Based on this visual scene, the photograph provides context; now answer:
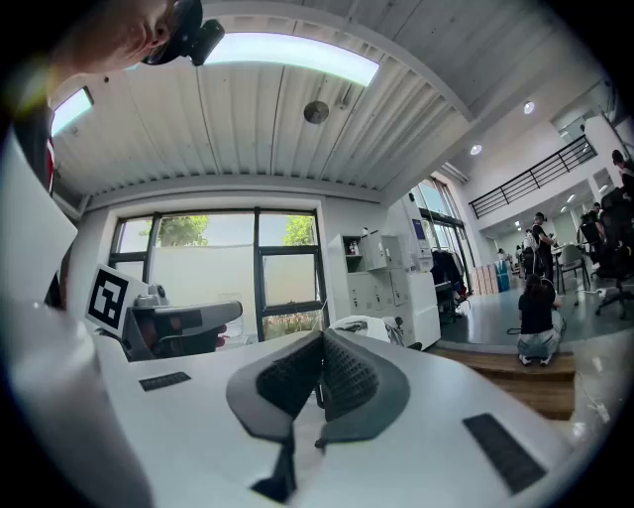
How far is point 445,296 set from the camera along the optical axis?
240.5cm

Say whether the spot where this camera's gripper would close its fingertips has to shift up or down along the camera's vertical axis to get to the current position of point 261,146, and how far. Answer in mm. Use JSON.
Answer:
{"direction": "up", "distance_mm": 1393}

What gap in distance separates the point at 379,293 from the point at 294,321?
1.279 meters

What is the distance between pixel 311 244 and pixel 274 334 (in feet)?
4.933

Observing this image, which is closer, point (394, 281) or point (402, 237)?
point (394, 281)

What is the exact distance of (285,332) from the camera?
6.654 ft

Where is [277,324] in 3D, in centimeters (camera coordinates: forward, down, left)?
(201.7, 100.8, 58.4)

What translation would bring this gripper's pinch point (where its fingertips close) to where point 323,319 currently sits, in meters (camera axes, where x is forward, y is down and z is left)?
(2.129, 0.959, -0.087)

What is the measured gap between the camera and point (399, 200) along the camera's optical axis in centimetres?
309.8

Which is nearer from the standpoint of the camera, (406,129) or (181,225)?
(406,129)

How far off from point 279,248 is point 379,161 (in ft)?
6.717

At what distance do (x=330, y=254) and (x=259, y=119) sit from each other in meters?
1.829

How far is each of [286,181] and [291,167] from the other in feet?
0.758

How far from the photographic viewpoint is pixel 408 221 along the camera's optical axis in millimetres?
2985

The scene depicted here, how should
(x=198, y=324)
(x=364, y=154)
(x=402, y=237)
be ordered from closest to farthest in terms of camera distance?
1. (x=198, y=324)
2. (x=364, y=154)
3. (x=402, y=237)

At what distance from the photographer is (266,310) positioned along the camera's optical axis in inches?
77.91

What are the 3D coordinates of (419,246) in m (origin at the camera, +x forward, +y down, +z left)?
(2.854, -0.184, -2.163)

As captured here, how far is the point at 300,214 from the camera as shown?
8.315ft

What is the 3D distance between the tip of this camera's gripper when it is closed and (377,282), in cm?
177.8

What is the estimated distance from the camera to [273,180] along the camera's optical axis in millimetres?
2061

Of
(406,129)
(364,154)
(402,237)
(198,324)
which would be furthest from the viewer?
(402,237)

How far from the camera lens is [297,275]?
90.92 inches

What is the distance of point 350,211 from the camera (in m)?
2.509

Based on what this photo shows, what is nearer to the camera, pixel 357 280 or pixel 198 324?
pixel 198 324

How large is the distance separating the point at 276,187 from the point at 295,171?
14.58 inches

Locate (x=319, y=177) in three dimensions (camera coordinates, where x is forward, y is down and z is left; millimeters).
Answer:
(2256, -1257, -19)

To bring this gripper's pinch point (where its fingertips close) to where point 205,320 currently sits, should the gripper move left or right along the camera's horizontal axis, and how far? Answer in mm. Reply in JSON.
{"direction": "left", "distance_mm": 121}
